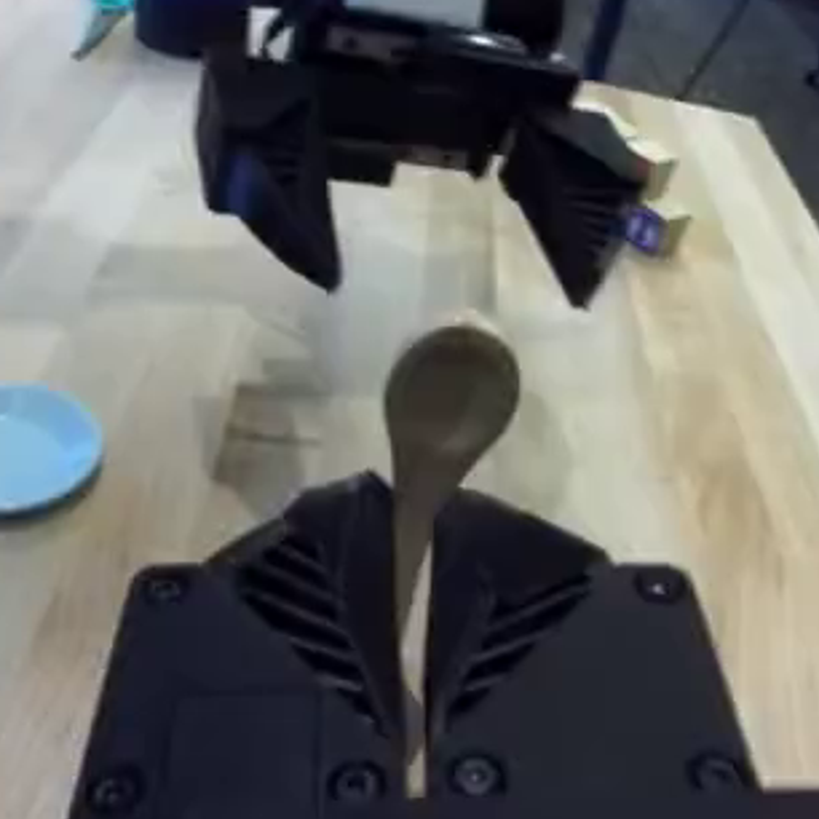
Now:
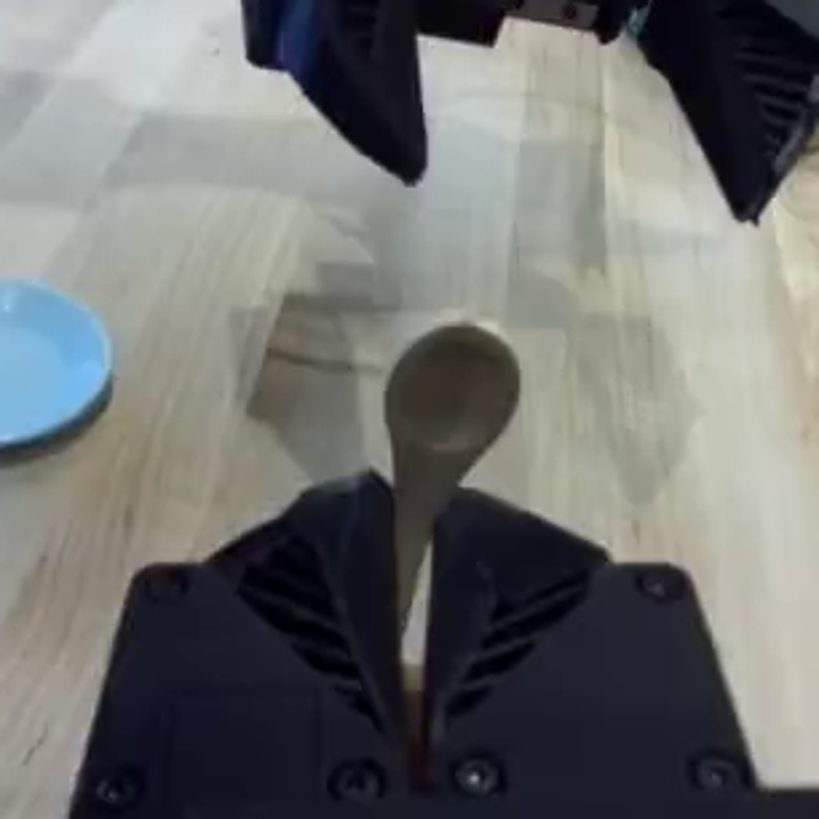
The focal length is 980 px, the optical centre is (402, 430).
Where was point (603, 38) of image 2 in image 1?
[475, 176]
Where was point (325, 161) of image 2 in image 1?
[264, 278]
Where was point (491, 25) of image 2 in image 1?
[386, 171]
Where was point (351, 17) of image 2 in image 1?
[280, 177]
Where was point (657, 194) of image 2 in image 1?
[539, 292]
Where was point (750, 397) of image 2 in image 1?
[619, 450]
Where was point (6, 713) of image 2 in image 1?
[38, 710]
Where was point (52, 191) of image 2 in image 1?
[40, 312]
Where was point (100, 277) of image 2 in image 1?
[85, 378]
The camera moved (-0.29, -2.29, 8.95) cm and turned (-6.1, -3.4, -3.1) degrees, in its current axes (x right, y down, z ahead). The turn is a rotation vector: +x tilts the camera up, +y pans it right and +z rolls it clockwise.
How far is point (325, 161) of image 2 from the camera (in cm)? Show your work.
Match in image 1: (264, 278)
Lens distortion: small
Corrected for the turn = (264, 278) rotated by (6.1, 3.4, 3.1) degrees = (332, 164)
Shift in x = 332 − 325 = 7 px, too small to triangulate
Depth ≈ 47.2 cm
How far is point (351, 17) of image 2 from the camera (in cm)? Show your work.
Match in image 1: (280, 177)
Lens distortion: small
Corrected for the turn = (280, 177) rotated by (6.1, 3.4, 3.1) degrees = (353, 59)
Shift in y = 59 − 17 = 42 px
Pixels from centre = 59 − 430 = -371 px
Depth = (focal length × move down − pixels from centre × move ahead) / shift = (980 × (-2.29) − (-371) × 8.95) / 42 = (-2244.2 − (-3320.45)) / 42 = 1076.25 / 42 = 25.6 cm
